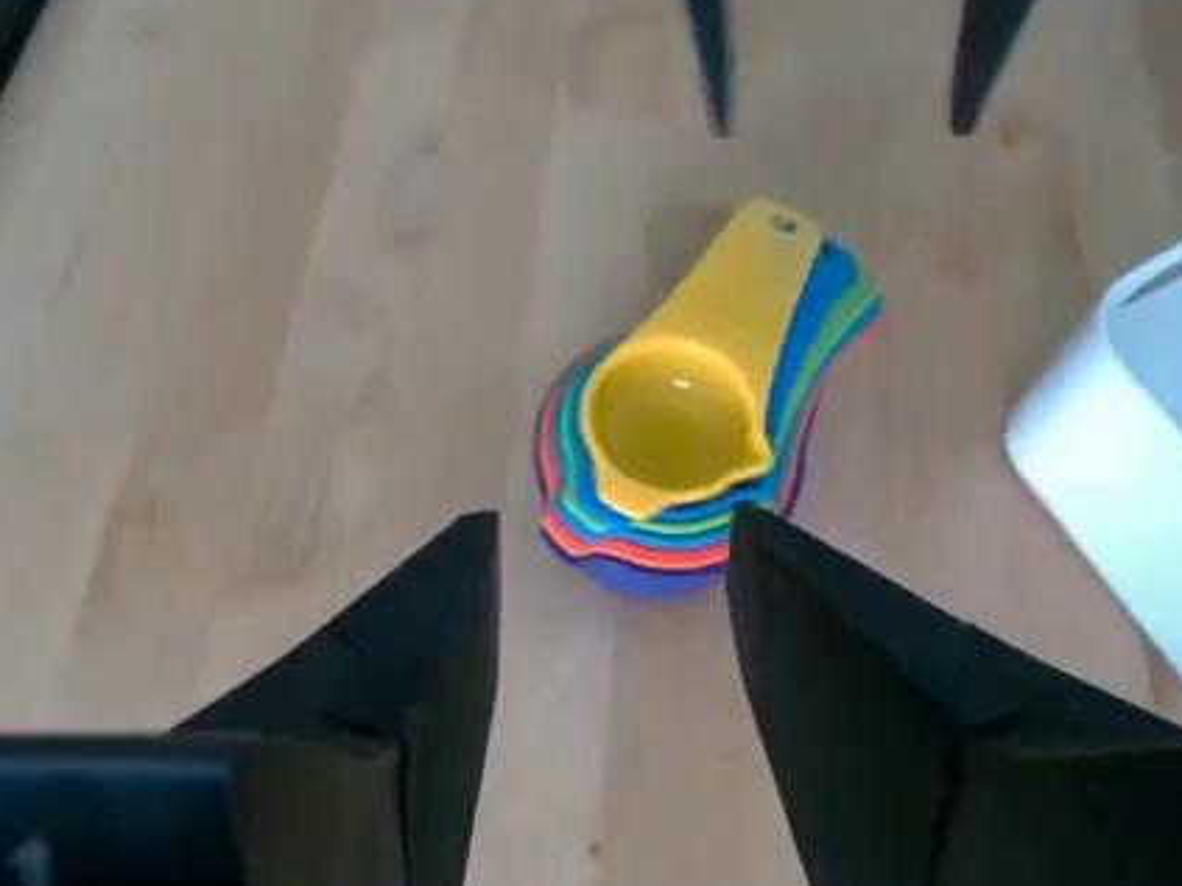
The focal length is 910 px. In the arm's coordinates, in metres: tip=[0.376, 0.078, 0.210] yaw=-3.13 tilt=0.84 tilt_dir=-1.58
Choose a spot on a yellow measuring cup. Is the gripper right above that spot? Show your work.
Yellow measuring cup: pixel (674, 401)
Spot straight below the gripper: (554, 774)
Error right in the image ≈ 0.036 m
Error up in the image ≈ 0.104 m
Image right, in the arm's axes = (cos(yaw), sin(yaw)) = (cos(-3.13), sin(-3.13)) = (-1.000, -0.012)
Image up, in the arm's axes = (-sin(yaw), cos(yaw)) = (0.012, -1.000)
Move = error right × image right + error up × image up = 0.036 × (-1.000, -0.012) + 0.104 × (0.012, -1.000) = (-0.035, -0.104) m
New position = tip + move = (0.376, 0.078) + (-0.035, -0.104) = (0.341, -0.026) m
Distance to move = √((-0.035)² + (-0.104)²) = 0.110 m
Lined up (within 0.02 m)? 0.110 ≥ 0.02, so no
